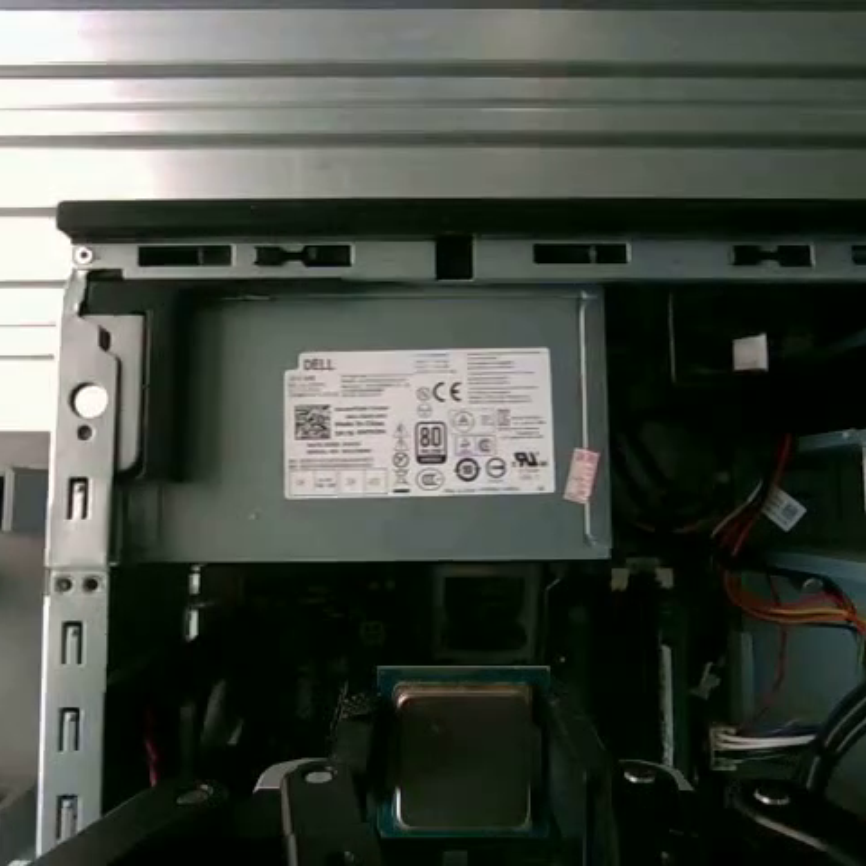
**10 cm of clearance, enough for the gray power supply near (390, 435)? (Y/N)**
Y

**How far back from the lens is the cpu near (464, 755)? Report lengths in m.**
Maybe 0.148 m.

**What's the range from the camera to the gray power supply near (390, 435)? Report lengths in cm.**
Roughly 20.7 cm from the viewpoint.

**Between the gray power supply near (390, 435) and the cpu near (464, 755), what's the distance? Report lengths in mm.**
It comes to 91 mm.

